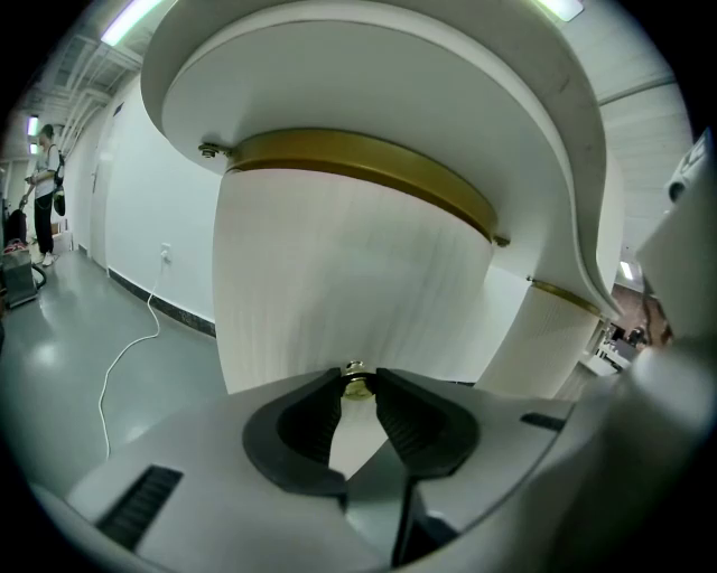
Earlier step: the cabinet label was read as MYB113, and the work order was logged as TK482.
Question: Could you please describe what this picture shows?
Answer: This is a fisheye view of a black-fingered gripper in front of a large pale curved object with gold-coloured trim, with a white wall, a grey floor and a person standing in the background on the left.

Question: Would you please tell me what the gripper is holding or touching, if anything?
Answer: The gripper's black fingertips appear to be at a small, round, brass-coloured knob.

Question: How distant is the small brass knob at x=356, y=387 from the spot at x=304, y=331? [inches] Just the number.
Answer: 1.9

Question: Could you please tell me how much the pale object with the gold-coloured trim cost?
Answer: I'm sorry, but the photo can't show how much it cost.

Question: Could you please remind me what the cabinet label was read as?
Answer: The cabinet label was read as MYB113.

